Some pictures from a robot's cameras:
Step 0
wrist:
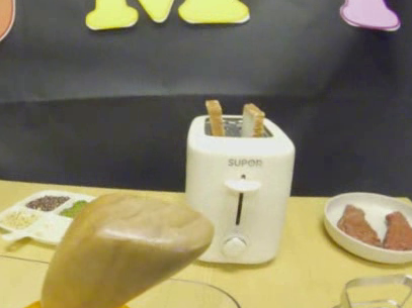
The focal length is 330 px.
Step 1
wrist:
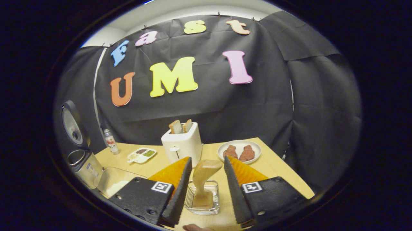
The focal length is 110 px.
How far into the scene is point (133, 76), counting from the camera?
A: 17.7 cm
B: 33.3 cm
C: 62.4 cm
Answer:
C
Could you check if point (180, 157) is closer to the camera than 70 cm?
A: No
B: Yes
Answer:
B
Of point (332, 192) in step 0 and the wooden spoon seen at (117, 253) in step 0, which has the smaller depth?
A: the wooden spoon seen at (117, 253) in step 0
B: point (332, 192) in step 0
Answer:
A
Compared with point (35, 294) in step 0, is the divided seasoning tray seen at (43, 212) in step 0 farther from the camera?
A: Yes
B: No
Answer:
A
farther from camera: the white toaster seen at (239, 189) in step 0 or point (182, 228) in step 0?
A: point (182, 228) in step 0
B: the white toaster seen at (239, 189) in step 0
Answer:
B
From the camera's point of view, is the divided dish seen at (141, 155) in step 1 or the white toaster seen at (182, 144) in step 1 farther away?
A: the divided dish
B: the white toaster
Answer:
A
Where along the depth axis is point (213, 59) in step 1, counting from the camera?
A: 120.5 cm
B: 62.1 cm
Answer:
B
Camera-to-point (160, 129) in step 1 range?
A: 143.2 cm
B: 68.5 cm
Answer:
B
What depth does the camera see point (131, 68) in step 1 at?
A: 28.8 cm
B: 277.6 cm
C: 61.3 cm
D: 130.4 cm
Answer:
C
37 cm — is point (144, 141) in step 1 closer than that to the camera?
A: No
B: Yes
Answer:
A
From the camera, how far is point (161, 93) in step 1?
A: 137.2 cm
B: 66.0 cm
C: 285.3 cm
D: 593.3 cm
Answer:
B
